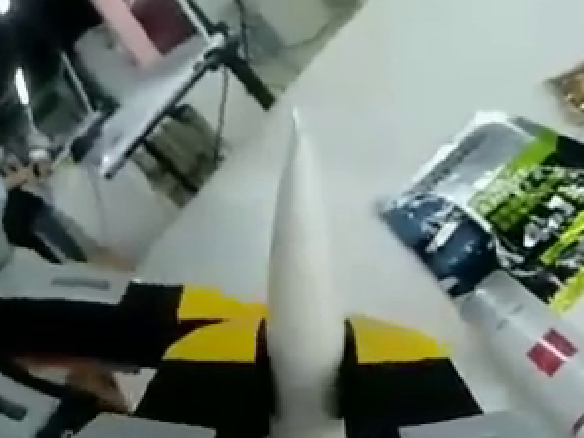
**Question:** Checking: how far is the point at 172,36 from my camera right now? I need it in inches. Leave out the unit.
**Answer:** 23.8

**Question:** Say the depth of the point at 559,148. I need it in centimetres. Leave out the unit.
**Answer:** 21.0

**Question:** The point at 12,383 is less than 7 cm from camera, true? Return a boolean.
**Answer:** False

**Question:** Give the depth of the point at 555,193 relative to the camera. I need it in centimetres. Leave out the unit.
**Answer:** 19.8

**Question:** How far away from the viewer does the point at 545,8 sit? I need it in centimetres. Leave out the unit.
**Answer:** 31.1

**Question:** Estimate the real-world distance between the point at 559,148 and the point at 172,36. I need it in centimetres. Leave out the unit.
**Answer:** 58.8

